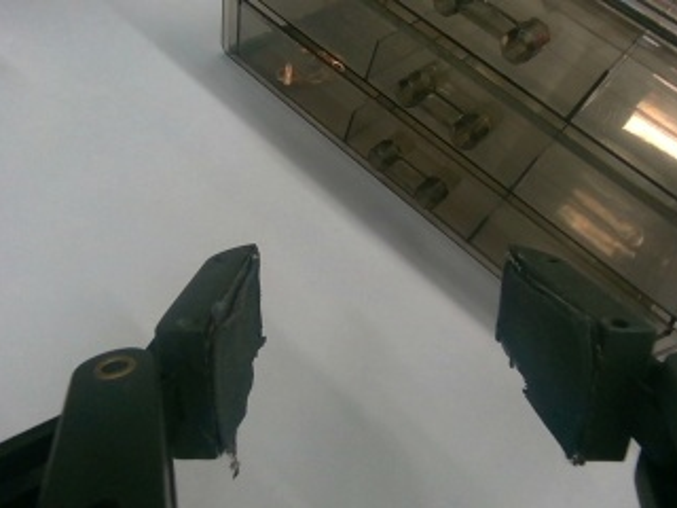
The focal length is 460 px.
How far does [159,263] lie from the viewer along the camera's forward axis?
6.55 inches

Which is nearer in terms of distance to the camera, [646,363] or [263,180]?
[646,363]

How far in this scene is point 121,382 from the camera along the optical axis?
63 mm

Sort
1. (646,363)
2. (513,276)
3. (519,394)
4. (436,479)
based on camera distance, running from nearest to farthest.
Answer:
1. (646,363)
2. (513,276)
3. (436,479)
4. (519,394)

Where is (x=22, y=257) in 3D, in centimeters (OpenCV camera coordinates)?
(-10.8, 0.1, 15.7)

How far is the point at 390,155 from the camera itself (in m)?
0.190

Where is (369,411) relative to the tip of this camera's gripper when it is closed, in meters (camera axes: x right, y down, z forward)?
(0.001, 0.047, 0.042)

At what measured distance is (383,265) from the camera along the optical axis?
186 mm

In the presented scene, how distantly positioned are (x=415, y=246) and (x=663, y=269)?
0.087 meters

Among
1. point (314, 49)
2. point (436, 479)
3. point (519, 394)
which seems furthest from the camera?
point (314, 49)

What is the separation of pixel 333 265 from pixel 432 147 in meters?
0.060

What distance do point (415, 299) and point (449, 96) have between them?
0.076 metres

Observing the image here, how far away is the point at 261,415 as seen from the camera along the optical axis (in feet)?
0.482

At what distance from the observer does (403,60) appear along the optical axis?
0.545 ft

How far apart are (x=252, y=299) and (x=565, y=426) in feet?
0.191

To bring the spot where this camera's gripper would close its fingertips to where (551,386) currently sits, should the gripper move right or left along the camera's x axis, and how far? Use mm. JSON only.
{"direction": "right", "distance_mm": 27}

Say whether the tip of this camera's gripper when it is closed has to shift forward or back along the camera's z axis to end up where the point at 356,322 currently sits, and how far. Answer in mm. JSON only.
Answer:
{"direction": "forward", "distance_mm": 58}

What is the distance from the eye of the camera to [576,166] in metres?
0.146

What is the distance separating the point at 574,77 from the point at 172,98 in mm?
164

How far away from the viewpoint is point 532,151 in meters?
0.153

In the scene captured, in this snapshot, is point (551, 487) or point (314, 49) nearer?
point (551, 487)

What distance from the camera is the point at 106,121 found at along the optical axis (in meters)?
0.194

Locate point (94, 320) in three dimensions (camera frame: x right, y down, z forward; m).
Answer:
(-0.080, 0.022, 0.151)

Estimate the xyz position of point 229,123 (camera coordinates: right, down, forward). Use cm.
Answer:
(-4.9, -5.9, 20.8)

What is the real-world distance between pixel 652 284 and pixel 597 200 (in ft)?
0.113

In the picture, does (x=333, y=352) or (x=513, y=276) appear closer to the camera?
(x=513, y=276)

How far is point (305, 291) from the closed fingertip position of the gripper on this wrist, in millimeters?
65
